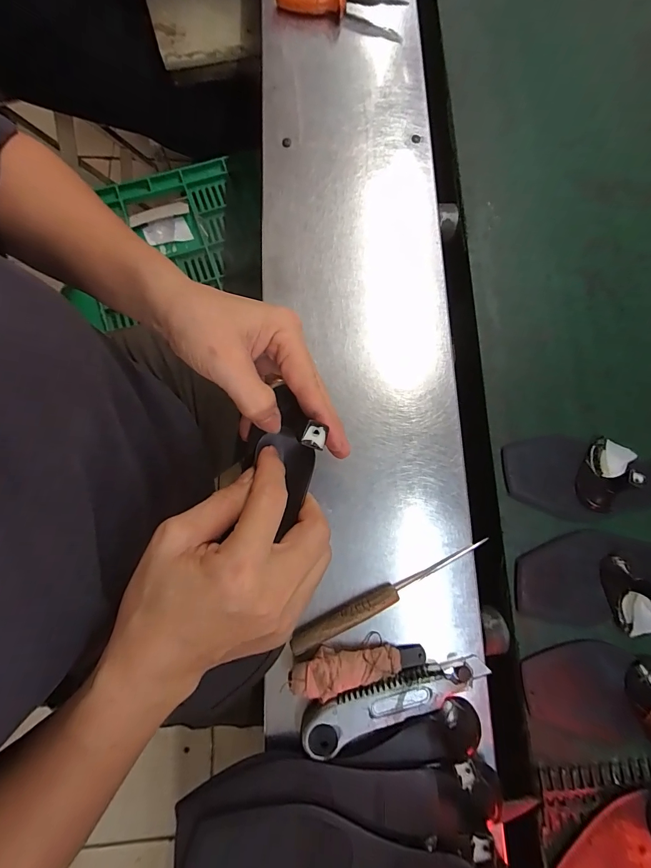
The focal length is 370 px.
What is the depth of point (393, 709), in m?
0.303
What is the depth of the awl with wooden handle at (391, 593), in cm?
33.4
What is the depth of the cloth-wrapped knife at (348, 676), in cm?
31.9
